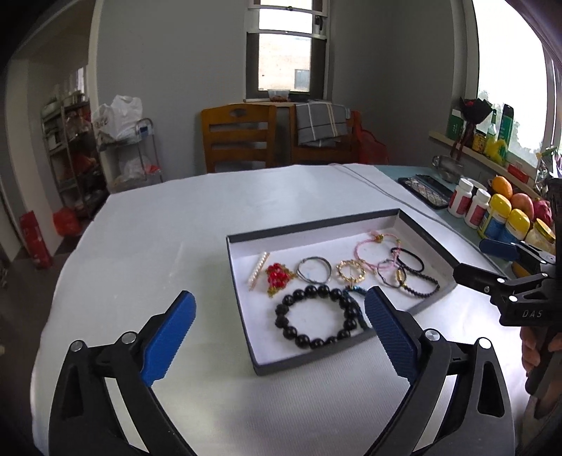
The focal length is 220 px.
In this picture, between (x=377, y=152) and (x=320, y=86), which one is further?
(x=320, y=86)

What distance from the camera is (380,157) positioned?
1059mm

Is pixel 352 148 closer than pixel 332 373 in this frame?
No

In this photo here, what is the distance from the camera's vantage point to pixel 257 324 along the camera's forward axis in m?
0.212

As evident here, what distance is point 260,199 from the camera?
0.429 m

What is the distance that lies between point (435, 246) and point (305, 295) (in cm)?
21.8

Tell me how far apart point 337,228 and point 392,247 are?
0.325 ft

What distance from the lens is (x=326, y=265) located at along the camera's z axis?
282 millimetres

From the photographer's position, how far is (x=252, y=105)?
3.292ft

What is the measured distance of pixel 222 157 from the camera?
112.4 cm

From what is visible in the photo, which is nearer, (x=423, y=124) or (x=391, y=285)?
(x=391, y=285)

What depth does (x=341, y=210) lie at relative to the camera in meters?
0.402

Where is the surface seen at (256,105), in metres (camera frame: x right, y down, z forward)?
(-0.130, -0.671, 1.005)

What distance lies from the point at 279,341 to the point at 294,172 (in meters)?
0.442

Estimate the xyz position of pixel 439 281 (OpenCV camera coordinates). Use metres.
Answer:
(0.236, 0.073, 0.252)

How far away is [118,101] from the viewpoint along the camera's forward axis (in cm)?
65.4

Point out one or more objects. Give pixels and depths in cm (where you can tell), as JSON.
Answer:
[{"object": "shallow grey box", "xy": [313, 224], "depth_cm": 29.9}, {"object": "grey ring bracelet", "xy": [313, 271]}, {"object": "metal shelf rack", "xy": [70, 148]}, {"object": "black bead bracelet", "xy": [315, 315]}, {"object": "pearl hair clip", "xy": [258, 269], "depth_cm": 27.1}, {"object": "gold bracelet", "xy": [351, 272]}]

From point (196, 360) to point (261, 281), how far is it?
0.406 ft
